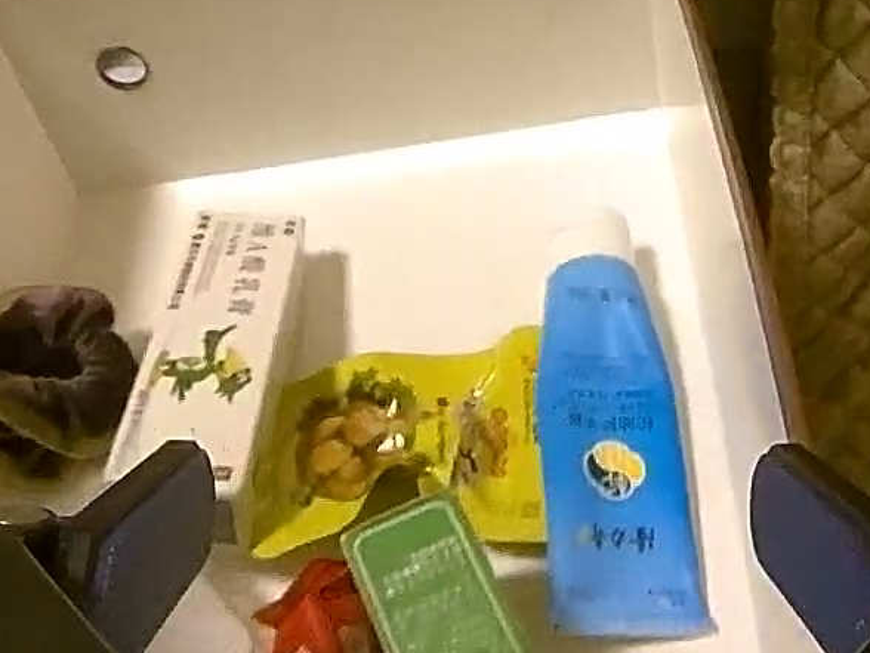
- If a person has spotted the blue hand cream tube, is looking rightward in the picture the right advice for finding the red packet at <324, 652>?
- No.
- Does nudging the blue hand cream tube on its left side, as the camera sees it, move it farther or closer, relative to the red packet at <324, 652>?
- Farther.
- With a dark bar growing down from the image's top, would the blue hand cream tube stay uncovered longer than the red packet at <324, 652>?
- No.
